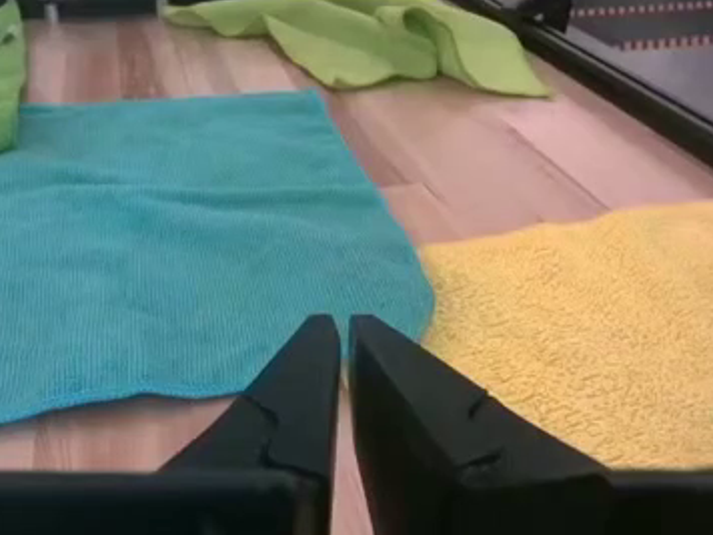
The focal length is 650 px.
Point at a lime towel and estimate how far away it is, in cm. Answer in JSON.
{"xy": [363, 35], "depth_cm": 56.2}
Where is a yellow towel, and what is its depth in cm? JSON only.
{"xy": [687, 333], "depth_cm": 28.5}
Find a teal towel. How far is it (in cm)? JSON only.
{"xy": [101, 269], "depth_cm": 31.7}
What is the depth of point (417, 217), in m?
0.36
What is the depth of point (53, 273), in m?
0.31
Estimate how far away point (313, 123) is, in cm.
45.0
